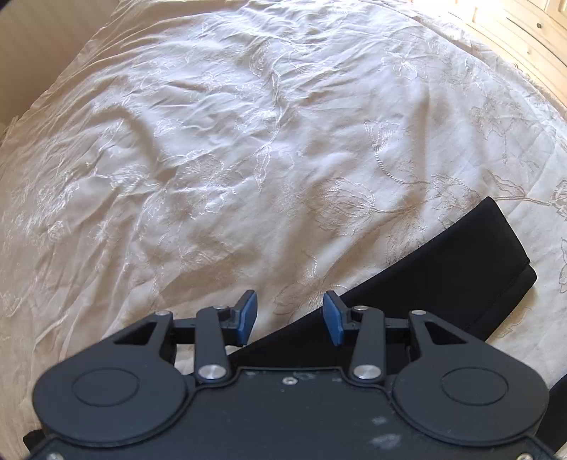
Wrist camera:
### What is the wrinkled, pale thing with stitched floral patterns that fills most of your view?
A quilted bedspread

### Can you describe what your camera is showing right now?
My black gripper with two blue-tipped fingers is over a wrinkled, pale quilted cover with a folded piece of black fabric lying on it, and some light wooden furniture shows in the top right corner.

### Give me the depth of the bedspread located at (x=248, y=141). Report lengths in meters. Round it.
0.27 m

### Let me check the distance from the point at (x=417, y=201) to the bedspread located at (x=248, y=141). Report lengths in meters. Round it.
0.18 m

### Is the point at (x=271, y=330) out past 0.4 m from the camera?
no

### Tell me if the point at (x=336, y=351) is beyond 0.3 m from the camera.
no

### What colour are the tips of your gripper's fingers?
The tips of my gripper's fingers are blue.

